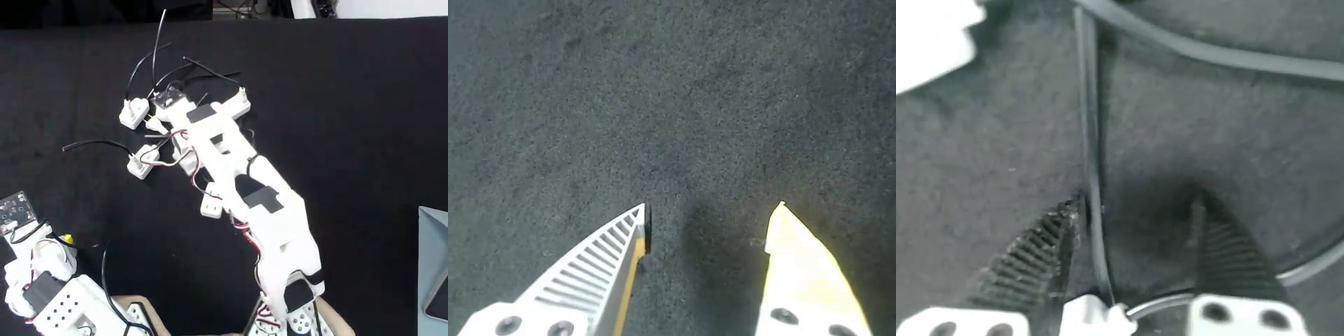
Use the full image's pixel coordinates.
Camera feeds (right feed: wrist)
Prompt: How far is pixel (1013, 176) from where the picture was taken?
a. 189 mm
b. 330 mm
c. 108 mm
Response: c

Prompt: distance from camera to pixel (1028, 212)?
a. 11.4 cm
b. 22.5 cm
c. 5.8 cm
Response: a

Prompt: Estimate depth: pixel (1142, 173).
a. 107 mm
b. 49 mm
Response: a

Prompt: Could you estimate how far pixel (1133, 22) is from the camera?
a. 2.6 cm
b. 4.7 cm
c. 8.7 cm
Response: c

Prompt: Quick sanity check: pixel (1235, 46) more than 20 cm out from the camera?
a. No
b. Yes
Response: a

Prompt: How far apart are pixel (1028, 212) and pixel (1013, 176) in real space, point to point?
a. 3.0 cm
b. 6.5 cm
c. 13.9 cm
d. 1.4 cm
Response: d

